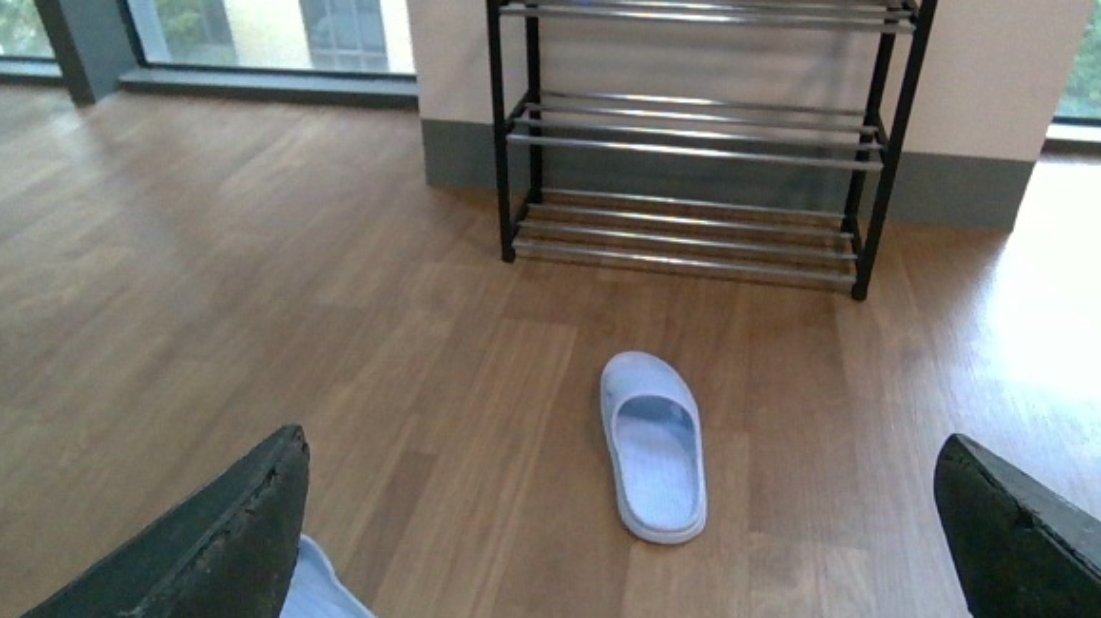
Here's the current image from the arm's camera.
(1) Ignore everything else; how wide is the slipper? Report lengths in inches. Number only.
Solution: 4.0
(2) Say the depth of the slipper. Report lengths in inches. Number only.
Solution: 31.7
